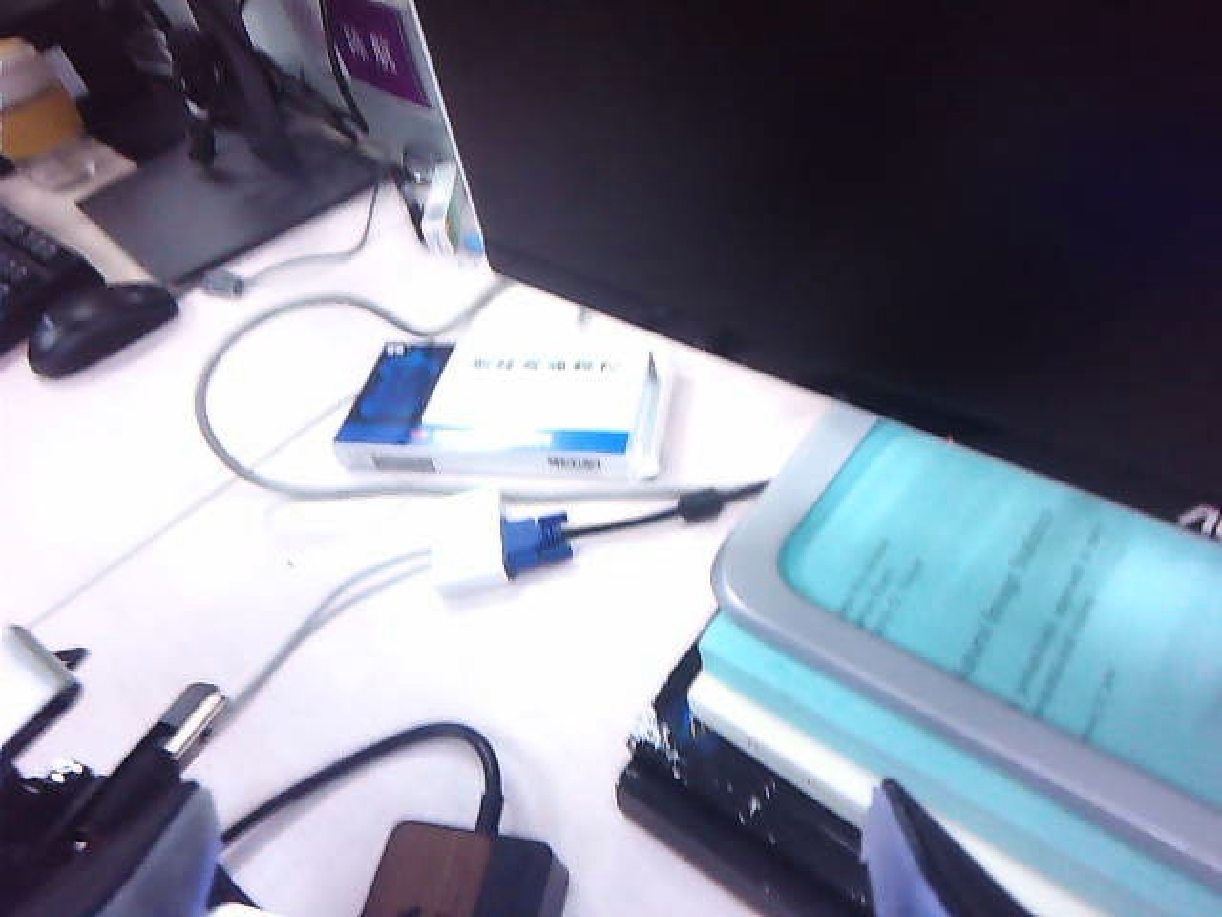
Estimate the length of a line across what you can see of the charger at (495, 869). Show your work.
Real size: about 7.5 cm
Endpoints: (379, 869), (564, 869)
Apparent size = 564 - 379 = 185 px
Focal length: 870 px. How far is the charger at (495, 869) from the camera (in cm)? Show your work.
Depth = focal length * real size / apparent size = 870 * 7.5 / 185 = 35.3 cm
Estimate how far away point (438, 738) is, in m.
0.424
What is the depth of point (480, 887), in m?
0.345
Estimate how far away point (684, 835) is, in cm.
35.3
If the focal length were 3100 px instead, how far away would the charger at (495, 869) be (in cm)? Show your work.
Depth = focal length * real size / apparent size = 3100 * 7.5 / 185 = 125.7 cm
